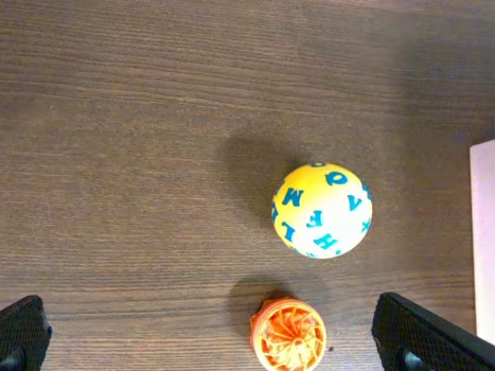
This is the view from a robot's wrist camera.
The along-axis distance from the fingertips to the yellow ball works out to 0.115 m.
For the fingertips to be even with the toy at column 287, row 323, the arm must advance 0.103 m.
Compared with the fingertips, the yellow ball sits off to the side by 0.067 m to the right.
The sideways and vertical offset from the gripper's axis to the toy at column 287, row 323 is 0.051 m to the right and 0.114 m down.
